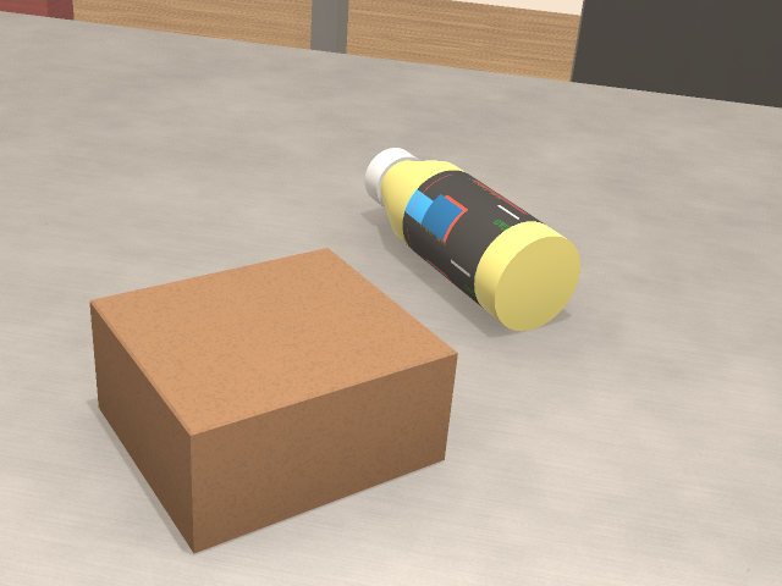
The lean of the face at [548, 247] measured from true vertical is 0 deg.
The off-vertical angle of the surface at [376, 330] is 90 deg.
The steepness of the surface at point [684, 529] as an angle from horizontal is 0 deg.
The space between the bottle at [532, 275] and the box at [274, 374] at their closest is 6.4 cm.
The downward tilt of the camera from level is 29 deg.
